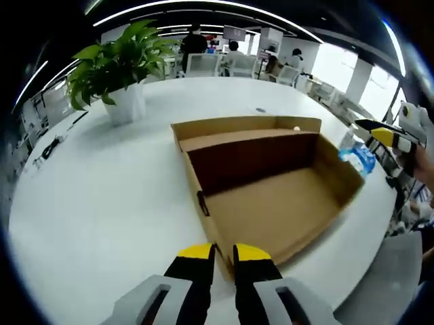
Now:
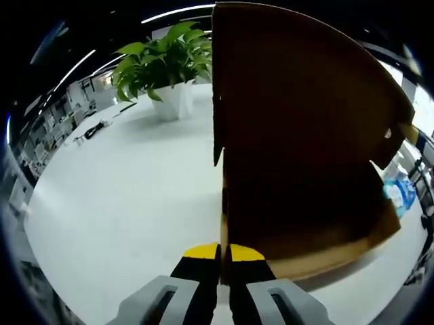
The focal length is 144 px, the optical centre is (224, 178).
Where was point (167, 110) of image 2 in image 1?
[120, 114]
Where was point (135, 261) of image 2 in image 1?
[125, 272]
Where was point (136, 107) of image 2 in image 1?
[89, 115]
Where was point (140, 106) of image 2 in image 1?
[92, 114]
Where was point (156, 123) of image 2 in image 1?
[111, 129]
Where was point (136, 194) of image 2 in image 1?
[106, 204]
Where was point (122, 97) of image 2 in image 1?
[76, 106]
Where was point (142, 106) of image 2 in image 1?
[95, 114]
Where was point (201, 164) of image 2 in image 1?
[163, 161]
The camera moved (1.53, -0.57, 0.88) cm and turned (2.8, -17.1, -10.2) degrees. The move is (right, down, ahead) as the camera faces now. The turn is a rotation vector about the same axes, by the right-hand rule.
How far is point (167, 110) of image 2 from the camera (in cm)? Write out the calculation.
In image 1: (120, 114)
Lens distortion: too large to triangulate
Estimated depth ≈ 40.9 cm
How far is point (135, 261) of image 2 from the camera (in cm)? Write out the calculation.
In image 1: (125, 272)
Lens distortion: too large to triangulate
Estimated depth ≈ 16.5 cm
